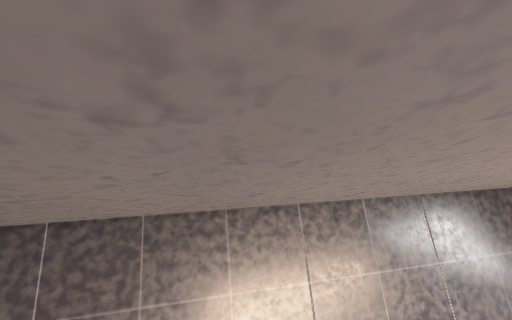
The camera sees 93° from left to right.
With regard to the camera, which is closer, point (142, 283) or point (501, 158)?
point (501, 158)

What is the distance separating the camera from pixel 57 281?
1032 mm

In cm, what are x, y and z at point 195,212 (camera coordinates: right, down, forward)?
(-30.6, 26.5, 122.2)

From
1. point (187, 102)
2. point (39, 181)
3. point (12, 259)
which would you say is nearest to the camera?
point (187, 102)

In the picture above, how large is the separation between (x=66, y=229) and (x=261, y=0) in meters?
1.348

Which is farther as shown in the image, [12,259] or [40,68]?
[12,259]

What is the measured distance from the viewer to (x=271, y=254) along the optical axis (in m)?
1.232

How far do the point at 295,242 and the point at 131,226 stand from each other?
0.817 metres

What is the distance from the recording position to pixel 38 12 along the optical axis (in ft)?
0.438

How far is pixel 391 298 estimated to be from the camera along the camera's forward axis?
1282mm

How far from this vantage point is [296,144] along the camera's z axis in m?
0.386

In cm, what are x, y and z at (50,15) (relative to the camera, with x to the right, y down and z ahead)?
(-11.5, -8.1, 13.6)

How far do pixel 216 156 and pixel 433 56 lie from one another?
30.7 centimetres

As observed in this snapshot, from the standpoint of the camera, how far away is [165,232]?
3.832ft

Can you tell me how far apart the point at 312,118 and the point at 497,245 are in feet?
6.435

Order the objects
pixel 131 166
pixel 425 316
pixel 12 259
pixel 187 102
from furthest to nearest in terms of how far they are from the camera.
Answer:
pixel 425 316
pixel 12 259
pixel 131 166
pixel 187 102

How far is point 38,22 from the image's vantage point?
0.139 meters

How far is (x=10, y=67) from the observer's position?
0.559ft

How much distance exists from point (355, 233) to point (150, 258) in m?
1.071

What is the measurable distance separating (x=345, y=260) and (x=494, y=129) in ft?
3.505

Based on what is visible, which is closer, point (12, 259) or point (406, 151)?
point (406, 151)

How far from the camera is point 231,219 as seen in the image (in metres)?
1.245

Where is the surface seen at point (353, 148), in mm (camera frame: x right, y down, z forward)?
(176, -21, 436)
